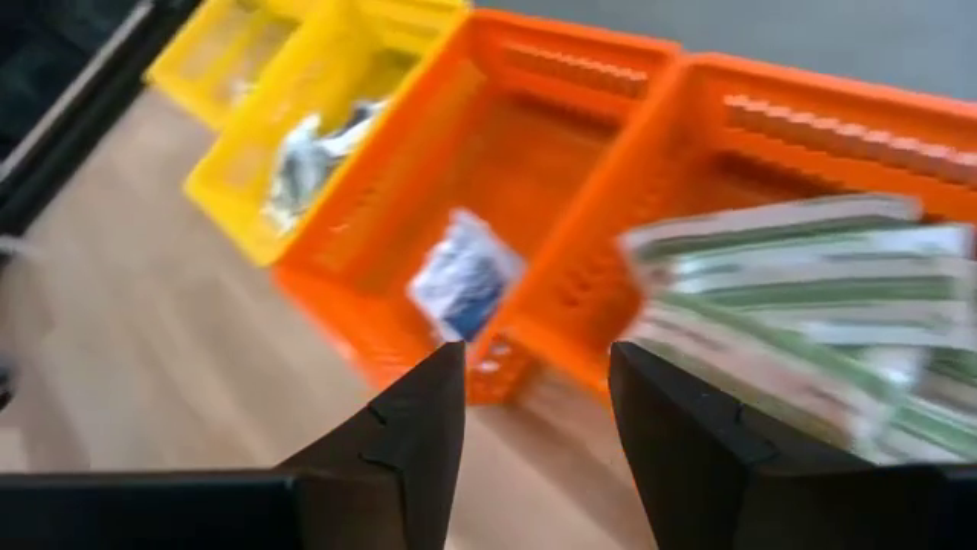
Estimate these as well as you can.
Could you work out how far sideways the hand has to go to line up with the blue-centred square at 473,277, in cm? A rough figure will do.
It comes to 2 cm to the left.

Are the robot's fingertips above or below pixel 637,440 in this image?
The robot's fingertips appear above pixel 637,440 in the image.

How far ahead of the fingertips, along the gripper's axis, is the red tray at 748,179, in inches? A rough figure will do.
About 4 in, forward only.

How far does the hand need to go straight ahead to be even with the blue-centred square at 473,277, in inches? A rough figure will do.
4 in forward.

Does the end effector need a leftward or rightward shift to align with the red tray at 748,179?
The red tray at 748,179? right.

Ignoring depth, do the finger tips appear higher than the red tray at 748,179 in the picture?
No.

